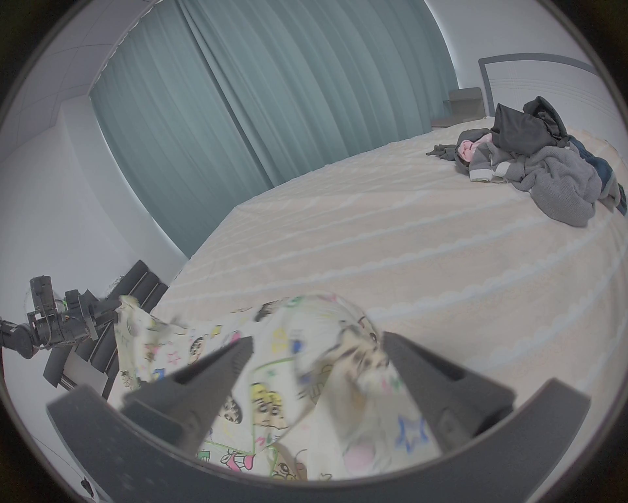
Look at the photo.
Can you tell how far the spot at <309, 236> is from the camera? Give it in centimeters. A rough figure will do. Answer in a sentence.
The spot at <309, 236> lies at roughly 38 cm from the camera.
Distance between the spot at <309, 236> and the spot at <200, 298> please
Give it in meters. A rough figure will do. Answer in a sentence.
The segment joining the spot at <309, 236> and the spot at <200, 298> has a length of 0.32 m.
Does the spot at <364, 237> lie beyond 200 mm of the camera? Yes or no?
Yes.
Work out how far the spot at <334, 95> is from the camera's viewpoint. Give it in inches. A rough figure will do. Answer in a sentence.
The camera sees the spot at <334, 95> at a depth of 35 in.
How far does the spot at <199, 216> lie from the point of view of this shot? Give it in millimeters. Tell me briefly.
The spot at <199, 216> sits 1587 mm from the camera.
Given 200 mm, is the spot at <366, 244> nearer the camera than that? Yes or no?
No.
